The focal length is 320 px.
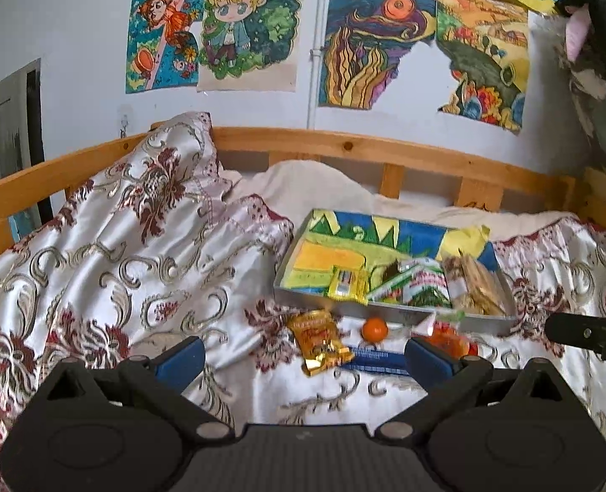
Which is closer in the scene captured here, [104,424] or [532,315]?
[104,424]

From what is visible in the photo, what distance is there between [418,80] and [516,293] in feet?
1.69

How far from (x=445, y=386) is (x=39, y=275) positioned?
14.69 inches

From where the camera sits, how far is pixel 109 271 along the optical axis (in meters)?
0.33

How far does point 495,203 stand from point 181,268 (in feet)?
2.28

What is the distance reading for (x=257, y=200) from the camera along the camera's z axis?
54.2 cm

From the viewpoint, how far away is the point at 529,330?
1.151ft

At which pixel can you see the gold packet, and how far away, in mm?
(319,342), 358 mm

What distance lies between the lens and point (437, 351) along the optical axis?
0.11m

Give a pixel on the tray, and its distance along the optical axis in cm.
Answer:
[387,310], 39.3 cm

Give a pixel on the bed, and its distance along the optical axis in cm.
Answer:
[91,266], 29.2 cm

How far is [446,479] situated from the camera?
40 millimetres

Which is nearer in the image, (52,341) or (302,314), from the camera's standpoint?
(52,341)

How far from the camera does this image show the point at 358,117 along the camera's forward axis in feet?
2.27

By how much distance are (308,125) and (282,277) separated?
1.394ft

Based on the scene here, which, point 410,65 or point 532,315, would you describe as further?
point 410,65

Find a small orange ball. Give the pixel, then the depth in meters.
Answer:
[374,330], 0.377 meters

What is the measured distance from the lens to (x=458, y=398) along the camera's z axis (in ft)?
0.22

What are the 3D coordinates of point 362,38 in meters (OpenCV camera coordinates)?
(0.137, -0.487, 0.605)

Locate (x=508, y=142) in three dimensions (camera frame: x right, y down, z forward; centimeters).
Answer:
(51.9, -27.2, 64.1)

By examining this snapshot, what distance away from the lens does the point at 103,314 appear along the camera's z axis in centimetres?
29.2
